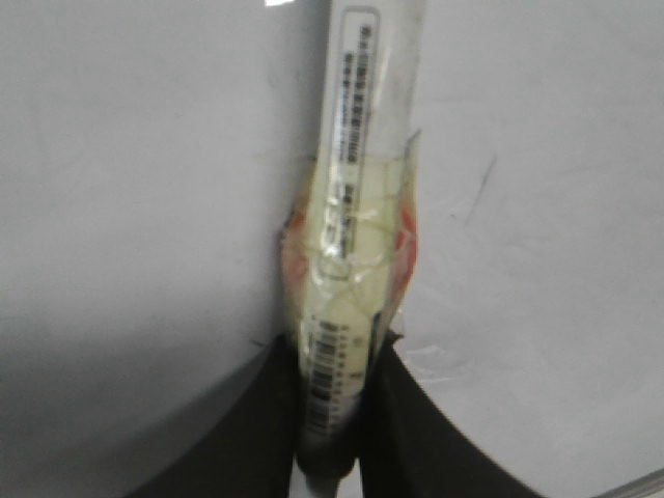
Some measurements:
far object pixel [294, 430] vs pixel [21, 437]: pixel [21, 437]
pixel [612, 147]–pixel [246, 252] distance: 9.2 centimeters
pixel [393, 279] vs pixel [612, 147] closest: pixel [393, 279]
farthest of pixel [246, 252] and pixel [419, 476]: pixel [246, 252]
